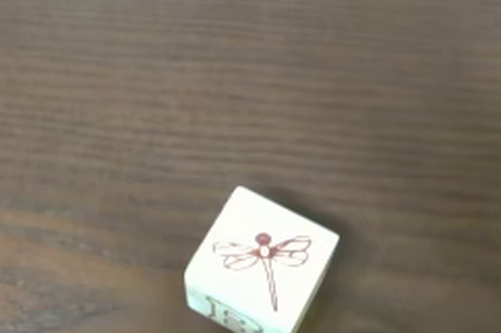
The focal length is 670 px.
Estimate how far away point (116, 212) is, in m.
0.210
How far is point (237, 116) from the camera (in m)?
0.228
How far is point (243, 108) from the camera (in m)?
0.230
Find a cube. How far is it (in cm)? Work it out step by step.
Pixel: (261, 257)
Endpoints: (228, 327), (286, 210)
Span in the image = sqrt((286 - 228)^2 + (327 - 210)^2) = 131 px
Real span ≈ 3.5 cm
Distance from the camera = focal length * real span / span in the image = 670 * 3.5 / 131 = 17.9 cm
